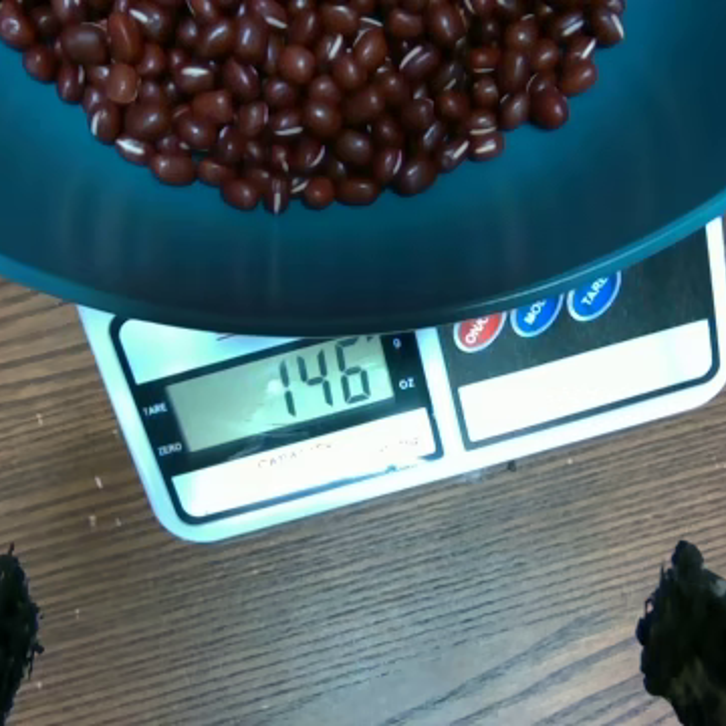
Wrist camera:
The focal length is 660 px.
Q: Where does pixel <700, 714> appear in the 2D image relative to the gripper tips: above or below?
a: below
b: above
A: a
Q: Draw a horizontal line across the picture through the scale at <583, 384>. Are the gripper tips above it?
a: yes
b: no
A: b
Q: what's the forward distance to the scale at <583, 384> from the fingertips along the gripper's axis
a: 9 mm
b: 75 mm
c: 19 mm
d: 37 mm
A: b
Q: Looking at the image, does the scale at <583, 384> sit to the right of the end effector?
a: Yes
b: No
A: a
